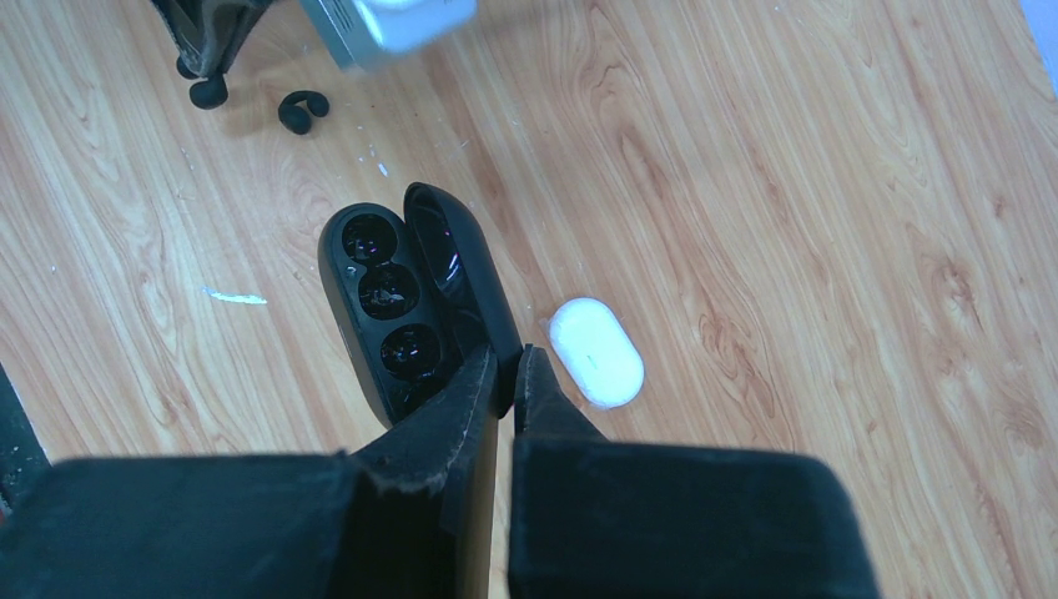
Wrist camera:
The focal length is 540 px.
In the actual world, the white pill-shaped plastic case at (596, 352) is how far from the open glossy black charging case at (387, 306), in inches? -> roughly 7.2 inches
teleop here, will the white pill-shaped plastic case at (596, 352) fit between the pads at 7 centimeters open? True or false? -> true
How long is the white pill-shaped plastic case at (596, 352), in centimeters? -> roughly 6.7 centimeters
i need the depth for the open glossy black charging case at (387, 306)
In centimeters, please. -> roughly 14.0 centimeters
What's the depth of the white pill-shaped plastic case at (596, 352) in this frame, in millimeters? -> roughly 303 millimeters
